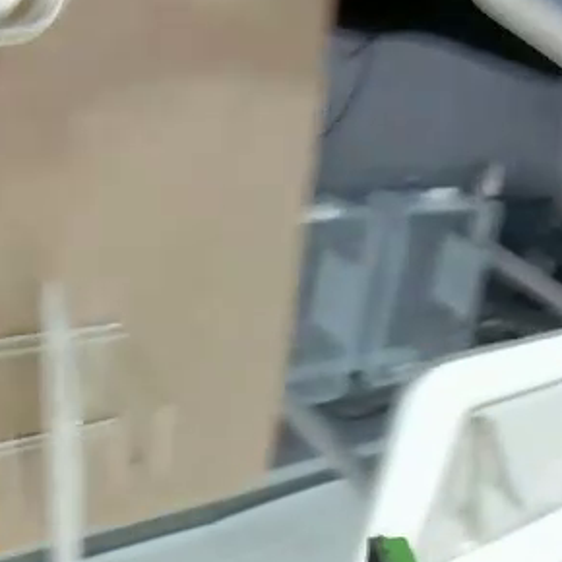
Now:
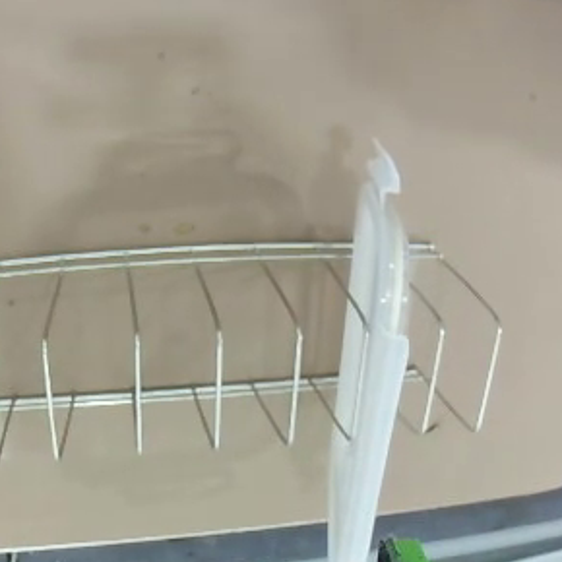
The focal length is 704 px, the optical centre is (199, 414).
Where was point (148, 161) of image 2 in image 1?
out of view
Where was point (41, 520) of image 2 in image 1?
out of view
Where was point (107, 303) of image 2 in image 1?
out of view
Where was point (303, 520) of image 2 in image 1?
[38, 542]
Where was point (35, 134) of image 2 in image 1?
out of view
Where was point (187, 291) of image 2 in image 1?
out of view
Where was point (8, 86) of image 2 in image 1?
out of view
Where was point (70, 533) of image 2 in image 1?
out of view
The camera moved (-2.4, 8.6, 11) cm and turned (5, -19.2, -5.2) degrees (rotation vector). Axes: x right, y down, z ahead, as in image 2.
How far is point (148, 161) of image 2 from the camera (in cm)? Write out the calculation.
Match in image 1: out of view, so can't triangulate
Depth by eye: about 36.9 cm
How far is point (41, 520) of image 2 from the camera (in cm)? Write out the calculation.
Match in image 1: out of view, so can't triangulate
Depth by eye: about 47.9 cm
